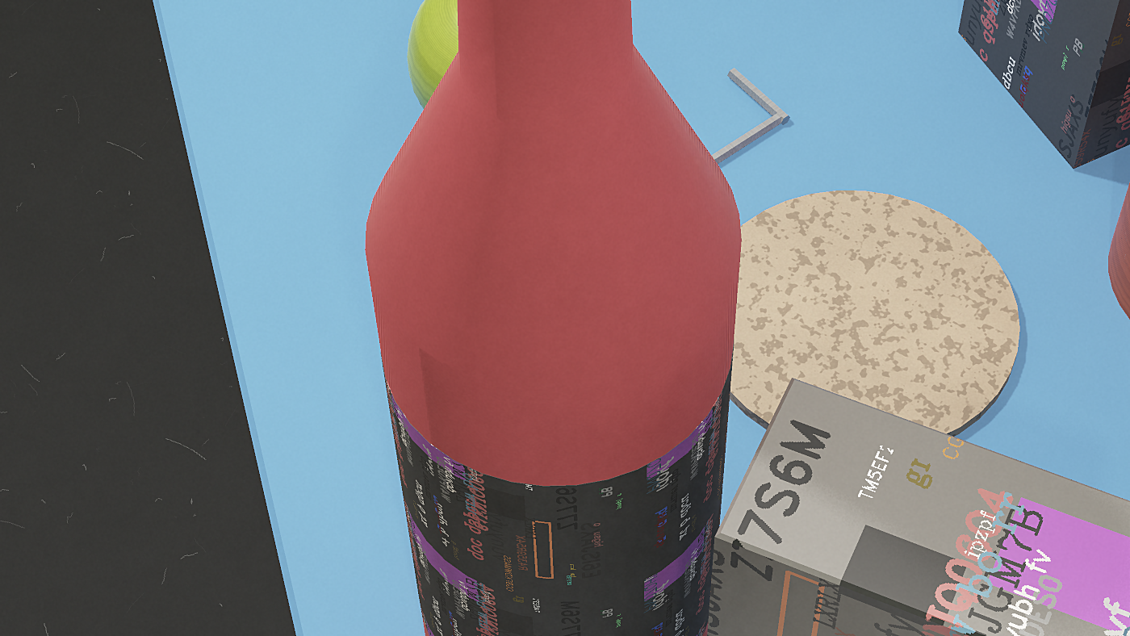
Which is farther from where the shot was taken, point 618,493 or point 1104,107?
point 1104,107

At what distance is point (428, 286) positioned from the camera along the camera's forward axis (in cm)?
41.2

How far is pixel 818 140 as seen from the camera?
0.689 metres

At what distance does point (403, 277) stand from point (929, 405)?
25.1 centimetres

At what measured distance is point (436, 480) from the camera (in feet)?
1.510

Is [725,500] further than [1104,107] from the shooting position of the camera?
No

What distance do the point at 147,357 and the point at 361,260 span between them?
972 mm

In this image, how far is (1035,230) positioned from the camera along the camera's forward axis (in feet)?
2.188

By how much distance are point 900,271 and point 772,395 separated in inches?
2.39

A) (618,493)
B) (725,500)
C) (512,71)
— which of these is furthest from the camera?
(725,500)

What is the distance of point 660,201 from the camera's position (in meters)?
0.403

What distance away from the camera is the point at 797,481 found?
1.319 ft

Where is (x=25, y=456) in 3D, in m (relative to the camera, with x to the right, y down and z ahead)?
(-0.389, 0.100, 1.556)

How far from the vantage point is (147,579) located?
1.495 m

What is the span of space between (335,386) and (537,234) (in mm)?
253

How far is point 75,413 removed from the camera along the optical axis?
5.171 feet

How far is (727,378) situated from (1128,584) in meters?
0.103

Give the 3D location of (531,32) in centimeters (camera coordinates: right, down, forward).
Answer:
(-0.6, -4.8, 36.6)

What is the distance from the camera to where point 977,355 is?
635 mm

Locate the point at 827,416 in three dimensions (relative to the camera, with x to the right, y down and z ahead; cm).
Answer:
(5.0, 1.9, 41.0)

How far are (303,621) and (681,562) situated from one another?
144 mm

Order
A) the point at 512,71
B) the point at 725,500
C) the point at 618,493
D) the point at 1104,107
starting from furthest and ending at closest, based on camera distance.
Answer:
the point at 1104,107
the point at 725,500
the point at 618,493
the point at 512,71

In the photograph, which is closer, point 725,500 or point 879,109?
point 725,500
